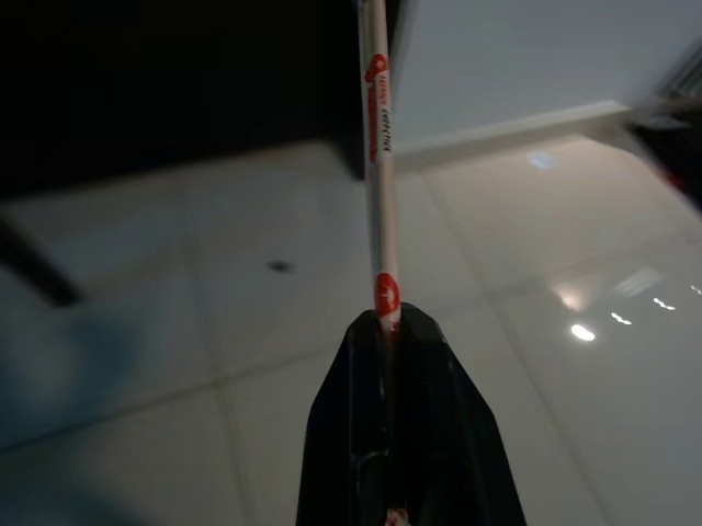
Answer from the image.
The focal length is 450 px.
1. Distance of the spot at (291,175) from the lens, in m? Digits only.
1.095
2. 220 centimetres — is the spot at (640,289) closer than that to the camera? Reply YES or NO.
YES
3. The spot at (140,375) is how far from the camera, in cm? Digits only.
85.5
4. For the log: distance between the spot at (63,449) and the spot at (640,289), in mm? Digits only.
1247
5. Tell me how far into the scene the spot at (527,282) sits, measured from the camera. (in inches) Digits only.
39.5
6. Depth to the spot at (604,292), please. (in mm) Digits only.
1011
